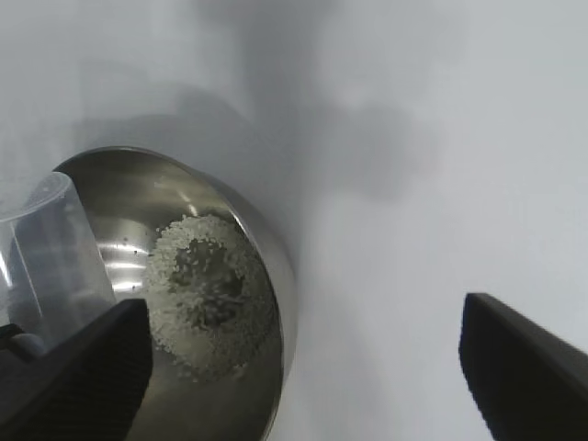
Taking point x=451, y=288 as the reference, point x=82, y=118 is farther away by nine centimetres.
Point x=149, y=74 is at a depth of thirty-six centimetres.
Point x=202, y=47 appears at a camera distance of thirty-four centimetres.
The image puts point x=474, y=134 at a depth of twenty-eight centimetres.
Point x=330, y=209 appears at a camera distance of thirty-one centimetres.
The camera's distance to point x=382, y=50 comes out to thirty centimetres.
The vector from point x=330, y=209 to point x=474, y=134 has a length of ten centimetres.
